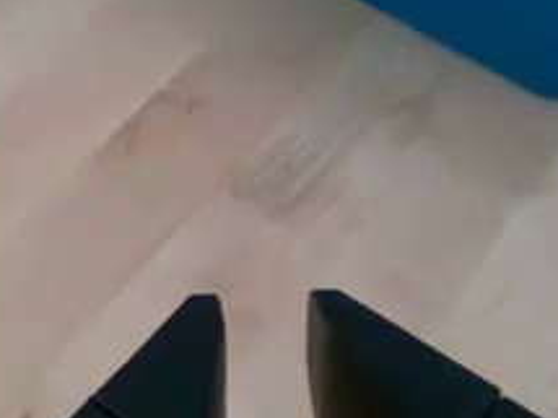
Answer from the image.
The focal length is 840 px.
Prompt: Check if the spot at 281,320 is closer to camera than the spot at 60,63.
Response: Yep.

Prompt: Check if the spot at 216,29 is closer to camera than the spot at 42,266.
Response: Nope.

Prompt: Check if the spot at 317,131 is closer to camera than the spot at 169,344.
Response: Nope.

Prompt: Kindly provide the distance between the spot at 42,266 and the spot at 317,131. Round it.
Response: Around 5 inches.

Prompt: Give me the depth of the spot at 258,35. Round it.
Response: Around 14 inches.

